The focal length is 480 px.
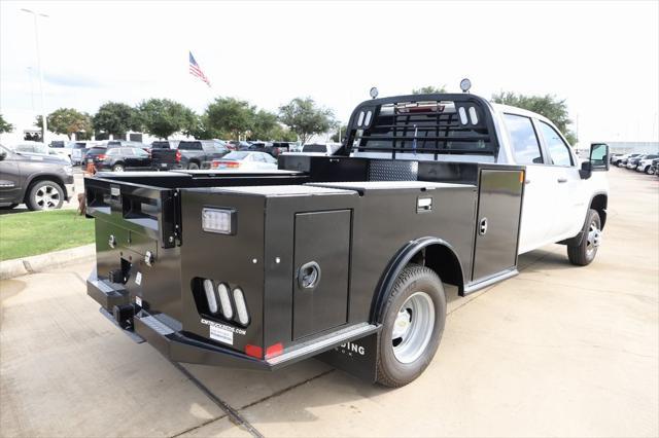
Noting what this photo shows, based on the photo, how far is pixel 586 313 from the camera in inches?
206

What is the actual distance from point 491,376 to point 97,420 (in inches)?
110

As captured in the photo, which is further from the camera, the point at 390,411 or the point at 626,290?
the point at 626,290

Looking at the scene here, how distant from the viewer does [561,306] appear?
213 inches

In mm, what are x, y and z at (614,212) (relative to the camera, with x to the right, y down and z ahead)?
(8688, -204, 14625)

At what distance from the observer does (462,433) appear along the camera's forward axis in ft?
9.67

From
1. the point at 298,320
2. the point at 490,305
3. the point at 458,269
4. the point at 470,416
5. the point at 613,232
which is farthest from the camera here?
the point at 613,232

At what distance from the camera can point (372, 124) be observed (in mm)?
5809

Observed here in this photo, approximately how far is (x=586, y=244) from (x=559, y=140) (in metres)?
1.93

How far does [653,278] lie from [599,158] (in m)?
2.03

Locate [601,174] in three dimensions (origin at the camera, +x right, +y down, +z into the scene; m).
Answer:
(3.98, -0.65, 7.00)

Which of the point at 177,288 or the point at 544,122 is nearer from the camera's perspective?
the point at 177,288

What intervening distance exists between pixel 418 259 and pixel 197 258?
168cm

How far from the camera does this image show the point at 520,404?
3314 millimetres

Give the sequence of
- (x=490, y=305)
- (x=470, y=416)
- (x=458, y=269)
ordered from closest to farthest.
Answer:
1. (x=470, y=416)
2. (x=458, y=269)
3. (x=490, y=305)

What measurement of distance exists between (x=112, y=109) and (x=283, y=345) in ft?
272

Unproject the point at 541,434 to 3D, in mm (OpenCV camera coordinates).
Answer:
(1309, 1335, 2965)

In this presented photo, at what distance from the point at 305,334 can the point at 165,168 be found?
72.3 ft

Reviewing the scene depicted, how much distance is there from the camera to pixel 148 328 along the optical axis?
9.29 feet

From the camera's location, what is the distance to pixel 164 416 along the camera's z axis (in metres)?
3.03

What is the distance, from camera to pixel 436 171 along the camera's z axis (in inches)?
163

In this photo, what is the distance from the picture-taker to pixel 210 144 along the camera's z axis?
89.7ft

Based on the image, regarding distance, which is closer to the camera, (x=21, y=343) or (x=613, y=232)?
(x=21, y=343)
